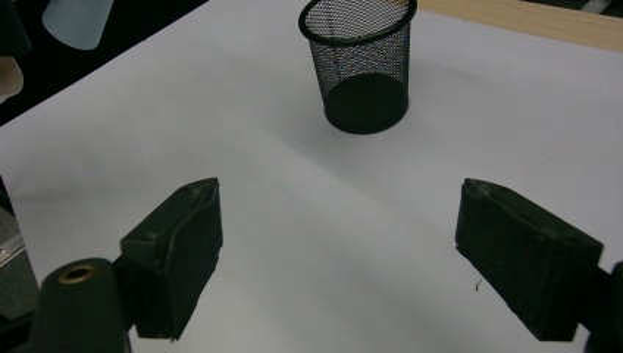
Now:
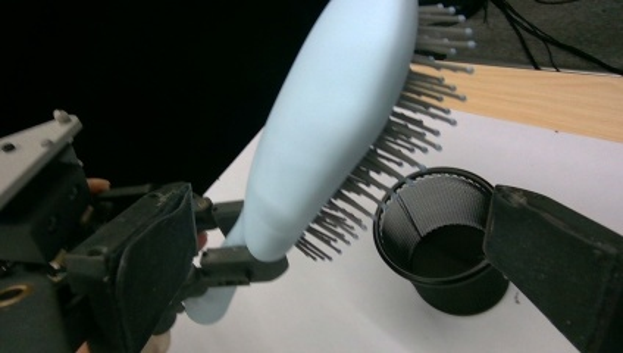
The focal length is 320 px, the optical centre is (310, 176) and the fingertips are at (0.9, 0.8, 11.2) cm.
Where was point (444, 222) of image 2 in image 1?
[363, 70]
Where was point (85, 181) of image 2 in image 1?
out of view
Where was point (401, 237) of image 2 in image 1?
[322, 73]
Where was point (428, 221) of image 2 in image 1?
[349, 66]
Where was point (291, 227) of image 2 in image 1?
out of view
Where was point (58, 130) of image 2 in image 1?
out of view
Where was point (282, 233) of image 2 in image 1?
out of view
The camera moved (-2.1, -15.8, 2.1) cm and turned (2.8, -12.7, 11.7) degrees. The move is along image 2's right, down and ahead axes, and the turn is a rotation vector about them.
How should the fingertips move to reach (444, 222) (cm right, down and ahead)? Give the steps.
Match in image 1: (363, 70)
Lens distortion: small
With the camera's turn undone = (363, 70) rotated by (-2.8, 12.7, -11.7) degrees = (415, 65)
Parallax in y = 65 − 222 = -157 px
Pixels from centre = 65 − 176 = -111 px
Depth = (focal length × move down − pixels from centre × move ahead) ÷ parallax = (320 × (-15.8) − (-111) × 2.1) ÷ (-157) = (-5056 − (-233.1)) ÷ (-157) = -4822.9 ÷ (-157) = 30.7 cm
Right of the camera = (x − centre x) × depth ÷ focal length = (444 − 310) × 30.7 ÷ 320 = 12.9 cm
Down from the camera = (y − centre y) × depth ÷ focal length = (222 − 176) × 30.7 ÷ 320 = 4.4 cm
Offset = (right, down, depth) − fingertips = (12.9, 4.4, 30.7) − (0.9, 0.8, 11.2) = (12.0, 3.6, 19.5) cm
Would closing now pinch that exact spot? no
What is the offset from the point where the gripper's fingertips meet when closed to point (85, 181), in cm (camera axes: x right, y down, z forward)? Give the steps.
Match in image 1: out of view, so can't triangulate
Depth ≈ 17.0 cm
Right of the camera = (x − centre x) × depth ÷ focal length = (85 − 310) × 17.0 ÷ 320 = -12.0 cm
Down from the camera = (y − centre y) × depth ÷ focal length = (181 − 176) × 17.0 ÷ 320 = 0.3 cm
Offset = (right, down, depth) − fingertips = (-12.0, 0.3, 17.0) − (0.9, 0.8, 11.2) = (-12.9, -0.5, 5.8) cm
Would closing now pinch that exact spot? no
